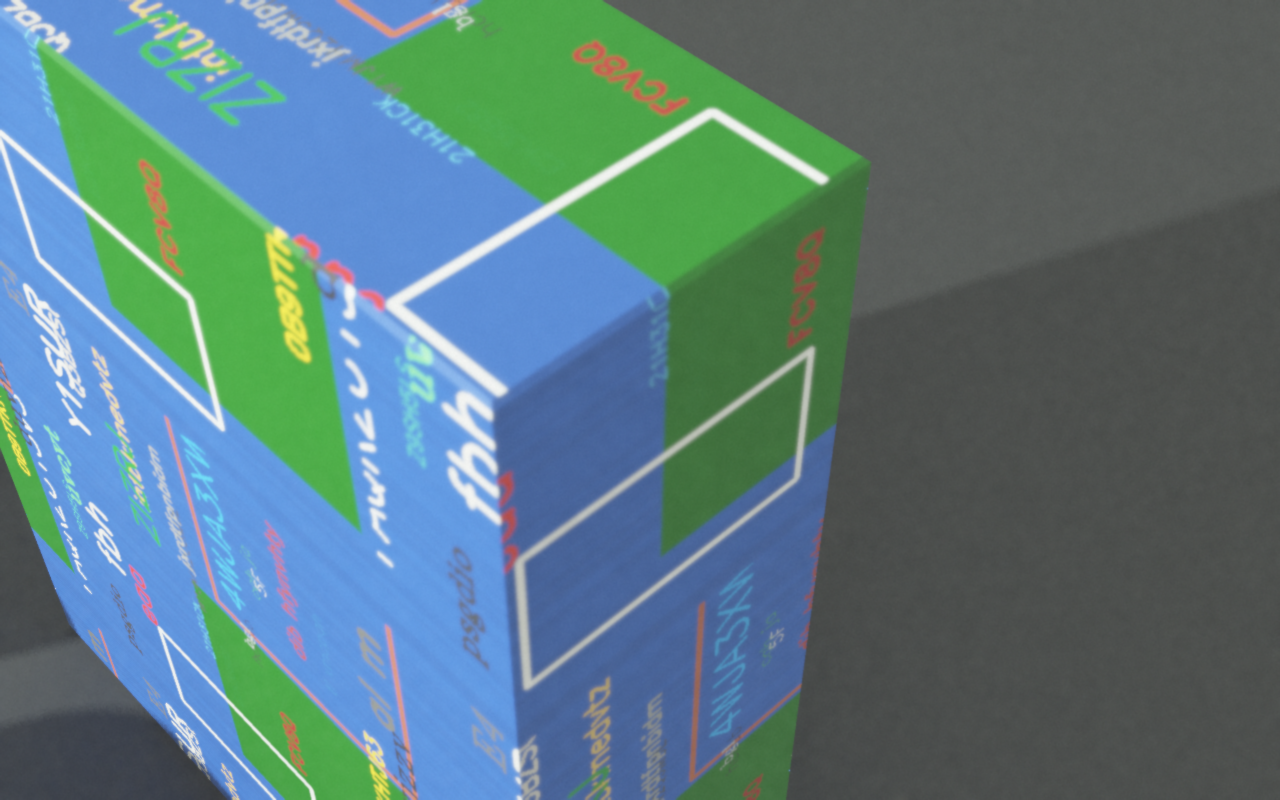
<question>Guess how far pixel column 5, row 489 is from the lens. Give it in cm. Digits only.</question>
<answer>43.5</answer>
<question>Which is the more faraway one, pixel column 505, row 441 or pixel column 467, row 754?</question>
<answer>pixel column 467, row 754</answer>
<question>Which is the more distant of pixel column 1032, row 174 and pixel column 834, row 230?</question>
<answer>pixel column 1032, row 174</answer>
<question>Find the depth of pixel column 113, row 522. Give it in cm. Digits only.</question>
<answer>32.0</answer>
